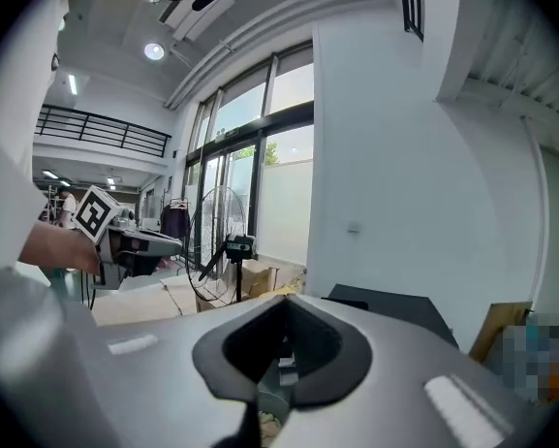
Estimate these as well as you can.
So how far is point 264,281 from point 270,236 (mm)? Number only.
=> 554
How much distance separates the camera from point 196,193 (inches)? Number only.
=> 110.3
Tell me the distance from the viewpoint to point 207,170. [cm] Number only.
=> 260.9
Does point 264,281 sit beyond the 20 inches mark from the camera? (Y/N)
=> Y
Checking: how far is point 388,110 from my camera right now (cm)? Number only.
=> 81.5
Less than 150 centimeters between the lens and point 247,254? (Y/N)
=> Y
